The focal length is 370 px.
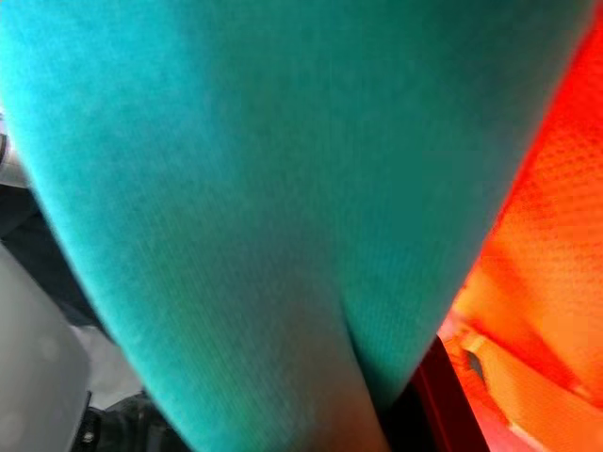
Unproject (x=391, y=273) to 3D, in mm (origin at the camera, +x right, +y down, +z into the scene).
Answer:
(15, 8, 59)

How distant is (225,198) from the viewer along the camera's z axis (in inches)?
2.12

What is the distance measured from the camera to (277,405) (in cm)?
5.3

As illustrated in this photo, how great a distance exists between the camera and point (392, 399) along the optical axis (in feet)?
0.209

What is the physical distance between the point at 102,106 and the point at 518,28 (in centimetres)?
6.3

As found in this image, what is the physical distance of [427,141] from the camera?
57 mm

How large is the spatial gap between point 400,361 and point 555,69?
0.180 feet

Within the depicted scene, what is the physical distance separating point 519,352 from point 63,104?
0.203 m

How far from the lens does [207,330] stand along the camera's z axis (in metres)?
0.053

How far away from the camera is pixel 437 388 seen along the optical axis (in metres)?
0.066

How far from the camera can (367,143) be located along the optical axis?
56mm

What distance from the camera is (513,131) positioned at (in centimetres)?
6.0

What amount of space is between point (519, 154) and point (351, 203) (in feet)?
0.103

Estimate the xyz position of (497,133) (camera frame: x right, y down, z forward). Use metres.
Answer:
(0.033, -0.015, 0.060)

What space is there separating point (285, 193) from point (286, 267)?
1.1cm

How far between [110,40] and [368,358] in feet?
0.199

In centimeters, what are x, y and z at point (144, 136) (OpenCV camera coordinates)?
(-2.2, -1.3, 5.3)

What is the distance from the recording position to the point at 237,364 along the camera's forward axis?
5.3 cm
